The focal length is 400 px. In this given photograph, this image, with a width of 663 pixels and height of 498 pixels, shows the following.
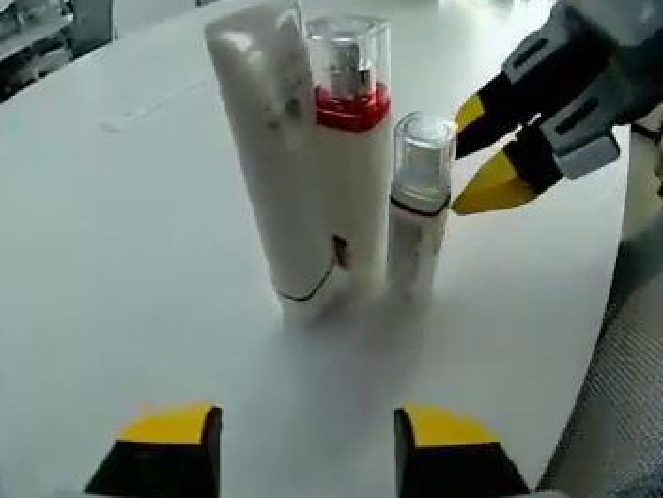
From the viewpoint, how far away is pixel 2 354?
0.759ft

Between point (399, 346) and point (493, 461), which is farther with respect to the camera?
point (399, 346)

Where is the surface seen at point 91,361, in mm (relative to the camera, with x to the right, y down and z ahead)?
(-166, 81, 233)

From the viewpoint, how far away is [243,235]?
0.310m

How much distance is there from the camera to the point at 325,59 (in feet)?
0.552

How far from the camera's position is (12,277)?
0.289 metres

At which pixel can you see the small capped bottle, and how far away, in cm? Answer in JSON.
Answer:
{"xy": [421, 198], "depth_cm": 19.3}

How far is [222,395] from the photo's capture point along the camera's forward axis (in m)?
0.219

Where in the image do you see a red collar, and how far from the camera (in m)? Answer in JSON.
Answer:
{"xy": [352, 108], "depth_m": 0.182}

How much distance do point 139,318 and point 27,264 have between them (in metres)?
0.164

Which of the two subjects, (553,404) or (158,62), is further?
(158,62)

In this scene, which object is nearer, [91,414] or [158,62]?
[91,414]

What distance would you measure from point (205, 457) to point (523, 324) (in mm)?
220

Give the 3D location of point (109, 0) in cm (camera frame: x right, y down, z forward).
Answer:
(-111.1, -125.6, 148.7)

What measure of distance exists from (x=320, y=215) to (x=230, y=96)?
0.083 metres

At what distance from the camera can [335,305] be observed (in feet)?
0.854

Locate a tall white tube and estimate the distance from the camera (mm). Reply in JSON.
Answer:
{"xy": [273, 147], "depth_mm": 157}

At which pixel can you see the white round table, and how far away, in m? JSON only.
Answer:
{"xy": [113, 232], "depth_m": 0.322}

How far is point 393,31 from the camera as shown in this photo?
674mm

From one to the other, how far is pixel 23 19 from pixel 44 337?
3.864m

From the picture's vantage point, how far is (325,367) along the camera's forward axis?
23.0 cm
